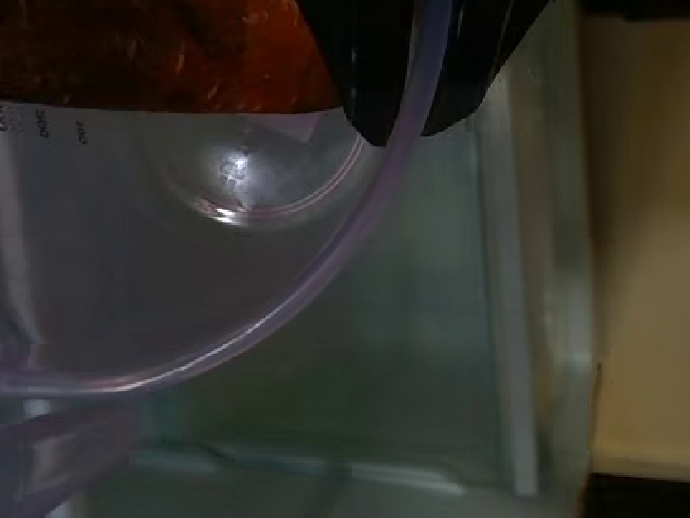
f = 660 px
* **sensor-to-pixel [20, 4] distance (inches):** 3
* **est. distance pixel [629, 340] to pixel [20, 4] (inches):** 25
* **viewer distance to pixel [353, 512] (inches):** 15
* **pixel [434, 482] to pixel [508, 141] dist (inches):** 8
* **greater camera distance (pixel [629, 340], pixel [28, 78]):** pixel [629, 340]
